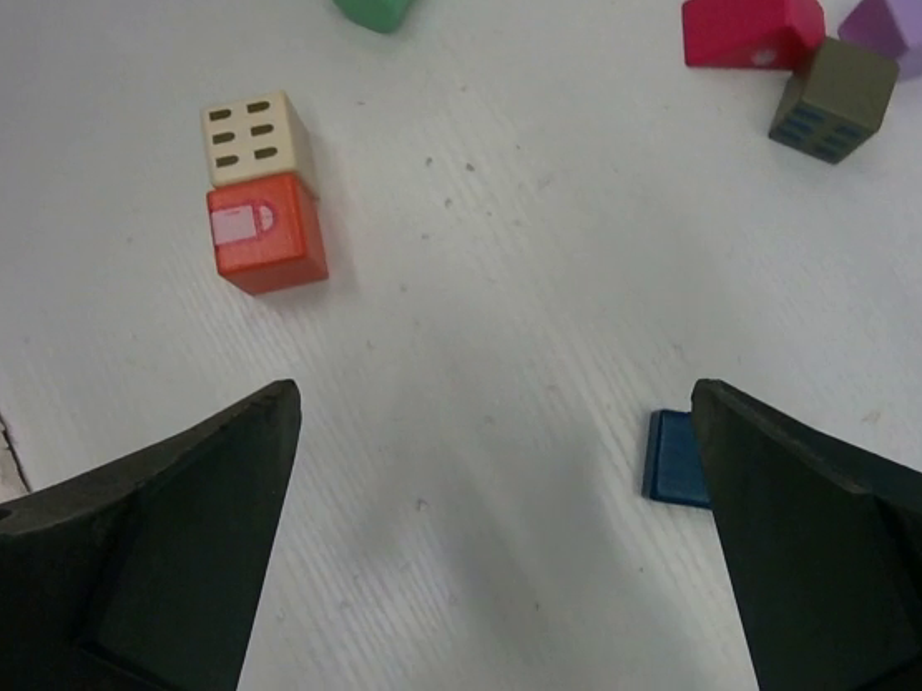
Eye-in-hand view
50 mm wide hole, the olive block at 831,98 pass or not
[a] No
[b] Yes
b

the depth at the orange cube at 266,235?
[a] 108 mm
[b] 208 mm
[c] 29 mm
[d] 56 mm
b

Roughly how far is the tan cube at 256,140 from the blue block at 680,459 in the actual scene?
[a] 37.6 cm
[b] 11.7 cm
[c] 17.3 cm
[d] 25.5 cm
c

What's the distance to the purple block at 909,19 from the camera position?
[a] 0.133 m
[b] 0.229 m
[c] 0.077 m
b

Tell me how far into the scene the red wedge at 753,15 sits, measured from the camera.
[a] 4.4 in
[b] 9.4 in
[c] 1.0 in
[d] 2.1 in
b

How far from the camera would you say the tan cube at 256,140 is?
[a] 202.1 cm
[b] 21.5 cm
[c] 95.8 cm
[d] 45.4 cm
b

